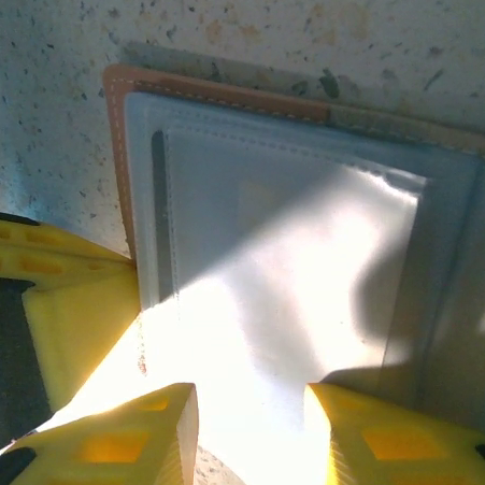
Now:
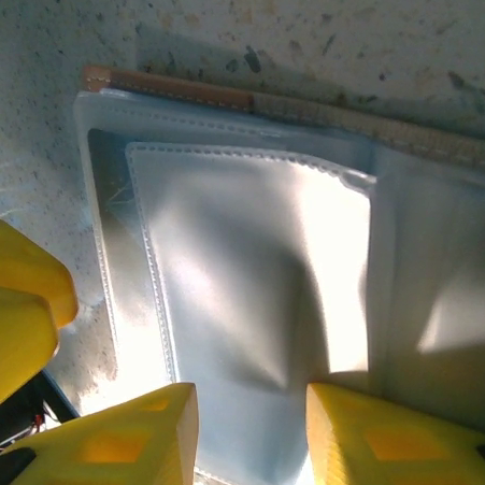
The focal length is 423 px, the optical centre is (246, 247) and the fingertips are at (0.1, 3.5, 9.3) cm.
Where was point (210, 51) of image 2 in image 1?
[271, 68]
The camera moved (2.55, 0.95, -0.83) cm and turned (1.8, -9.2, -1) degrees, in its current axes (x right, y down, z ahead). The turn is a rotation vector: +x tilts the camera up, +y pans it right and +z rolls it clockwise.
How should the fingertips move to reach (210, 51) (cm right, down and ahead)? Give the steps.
Same point in image 1: (271, 68)
Lens distortion: small
Without the rotation = (271, 68) rotated by (-1.8, 9.2, 1) degrees = (343, 81)
Parallax in x = 343 − 210 = 133 px
Pixels from centre = 343 − 246 = 97 px
Depth = (focal length × move right − pixels from centre × move ahead) ÷ parallax = (423 × 2.55 − 97 × (-0.83)) ÷ 133 = (1078.65 − (-80.51)) ÷ 133 = 1159.16 ÷ 133 = 8.7 cm
Right of the camera = (x − centre x) × depth ÷ focal length = (210 − 246) × 8.7 ÷ 423 = -0.7 cm
Down from the camera = (y − centre y) × depth ÷ focal length = (51 − 247) × 8.7 ÷ 423 = -4.0 cm
Offset = (right, down, depth) − fingertips = (-0.7, -4.0, 8.7) − (0.1, 3.5, 9.3) = (-0.8, -7.5, -0.6) cm
Would closing now pinch that exact spot? no
